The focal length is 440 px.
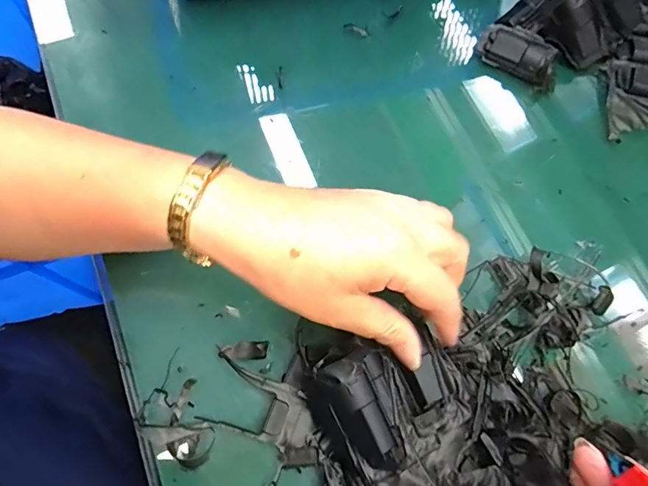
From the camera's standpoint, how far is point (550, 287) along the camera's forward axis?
294mm

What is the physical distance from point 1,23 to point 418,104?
622mm

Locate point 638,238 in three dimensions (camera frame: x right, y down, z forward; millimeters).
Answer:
(493, -6, 694)

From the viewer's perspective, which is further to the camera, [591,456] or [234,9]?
[234,9]

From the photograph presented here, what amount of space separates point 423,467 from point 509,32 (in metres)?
0.33

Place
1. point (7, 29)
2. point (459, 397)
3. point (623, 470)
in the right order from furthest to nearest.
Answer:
point (7, 29) → point (459, 397) → point (623, 470)

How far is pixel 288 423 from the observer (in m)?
0.27

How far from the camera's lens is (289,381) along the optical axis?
0.27 metres

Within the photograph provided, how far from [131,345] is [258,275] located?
141 millimetres

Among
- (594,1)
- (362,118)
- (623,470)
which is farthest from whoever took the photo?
(362,118)

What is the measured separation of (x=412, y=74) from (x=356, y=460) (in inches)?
16.88

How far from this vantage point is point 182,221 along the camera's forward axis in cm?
20.2

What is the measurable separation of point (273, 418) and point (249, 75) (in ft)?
1.10

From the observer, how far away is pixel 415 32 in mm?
469

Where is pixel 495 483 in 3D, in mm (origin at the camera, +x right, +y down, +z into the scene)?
(95, 133, 244)

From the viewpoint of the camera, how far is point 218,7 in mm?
392

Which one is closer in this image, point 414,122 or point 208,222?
point 208,222

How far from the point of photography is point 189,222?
0.20m

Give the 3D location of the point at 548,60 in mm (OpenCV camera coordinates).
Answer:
(175, -142, 344)

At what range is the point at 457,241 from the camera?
243 mm

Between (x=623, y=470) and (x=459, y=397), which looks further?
(x=459, y=397)

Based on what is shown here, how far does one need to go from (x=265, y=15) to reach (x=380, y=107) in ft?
0.62

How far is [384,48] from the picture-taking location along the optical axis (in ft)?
1.56
